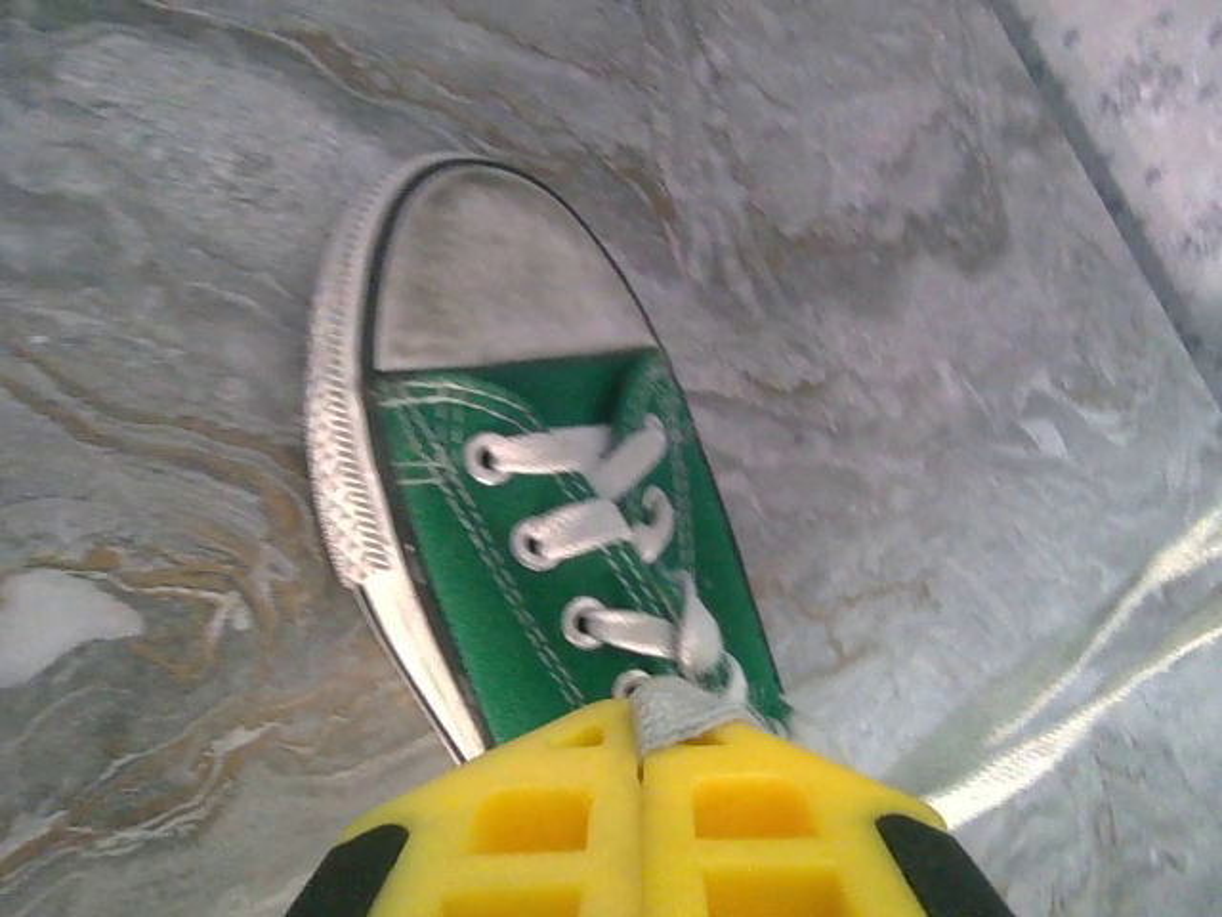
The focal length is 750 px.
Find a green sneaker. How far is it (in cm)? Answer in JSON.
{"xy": [527, 526], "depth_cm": 13.9}
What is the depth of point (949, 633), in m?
0.257
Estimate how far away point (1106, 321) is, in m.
0.423
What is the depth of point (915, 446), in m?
0.283
